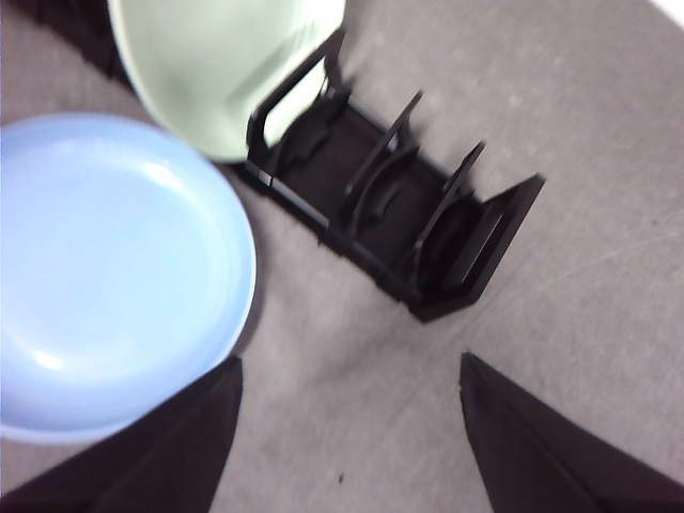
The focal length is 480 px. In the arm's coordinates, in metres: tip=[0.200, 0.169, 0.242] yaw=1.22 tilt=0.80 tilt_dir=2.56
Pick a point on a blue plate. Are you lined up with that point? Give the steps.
Blue plate: pixel (112, 267)
Spot straight below the gripper: (272, 425)
Error right in the image: about -0.113 m
Error up in the image: about 0.095 m
Image right, in the arm's axes = (cos(yaw), sin(yaw)) = (cos(1.22), sin(1.22)) = (0.344, 0.939)
Image up, in the arm's axes = (-sin(yaw), cos(yaw)) = (-0.939, 0.344)
Move = error right * image right + error up * image up = -0.113 * (0.344, 0.939) + 0.095 * (-0.939, 0.344) = (-0.128, -0.073) m
Goal = tip + move = (0.200, 0.169) + (-0.128, -0.073) = (0.072, 0.096) m
Distance to move = sqrt((-0.128)^2 + (-0.073)^2) = 0.147 m
Lined up (within 0.02 m)? 0.147 >= 0.02, so no
